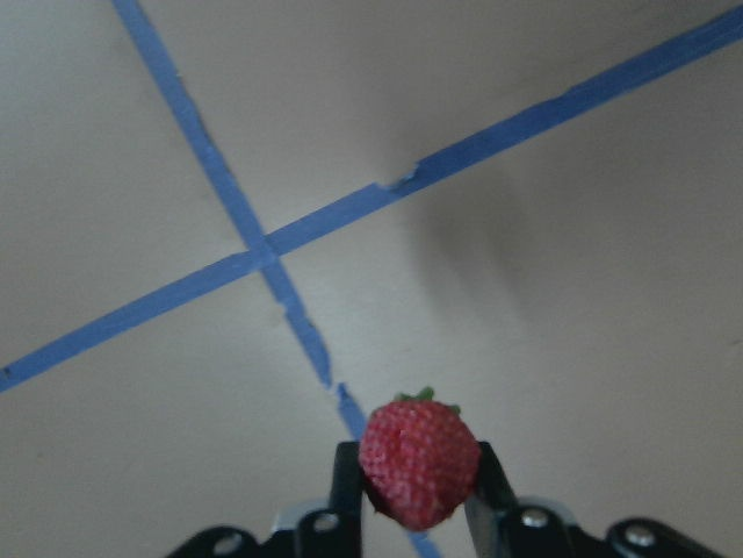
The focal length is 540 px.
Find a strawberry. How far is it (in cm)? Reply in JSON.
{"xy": [419, 453], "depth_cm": 12.9}
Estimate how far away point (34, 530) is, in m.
0.270
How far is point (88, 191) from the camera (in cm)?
21.7
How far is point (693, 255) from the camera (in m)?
0.198
